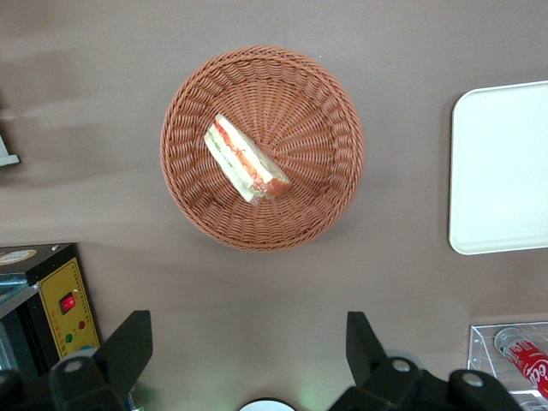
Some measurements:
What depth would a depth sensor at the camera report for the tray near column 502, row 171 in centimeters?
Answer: Approximately 52.3 centimeters.
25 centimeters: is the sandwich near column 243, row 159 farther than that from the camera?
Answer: Yep
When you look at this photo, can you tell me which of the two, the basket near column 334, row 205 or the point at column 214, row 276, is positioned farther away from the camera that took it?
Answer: It's the point at column 214, row 276.
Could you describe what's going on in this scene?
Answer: A robot's gripper looks down on a grey surface where a round wicker basket holds a sandwich. A pale rectangular tray sits to the right, with a red can in a clear container below it. A black and yellow machine with a red switch is at the lower left.
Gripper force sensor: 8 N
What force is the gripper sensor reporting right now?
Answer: The gripper force sensor reads 8 N.
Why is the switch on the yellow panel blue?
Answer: It isn't blue; it's red.
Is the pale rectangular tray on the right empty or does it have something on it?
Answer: The part of the tray in view is empty.
